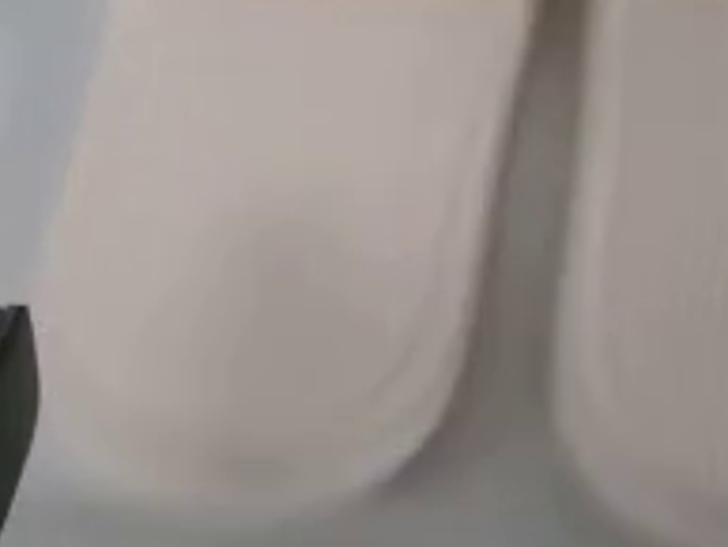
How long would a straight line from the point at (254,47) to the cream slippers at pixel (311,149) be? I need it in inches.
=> 1.1
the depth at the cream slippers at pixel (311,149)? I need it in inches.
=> 9.2
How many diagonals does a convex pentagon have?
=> Five diagonals
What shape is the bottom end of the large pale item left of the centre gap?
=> Rounded, like a curved tip
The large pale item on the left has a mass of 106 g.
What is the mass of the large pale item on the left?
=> The large pale item on the left has a mass of 106 g.
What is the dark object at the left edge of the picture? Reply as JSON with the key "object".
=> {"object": "gripper finger"}
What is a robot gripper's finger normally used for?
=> It is used to grasp and hold objects.
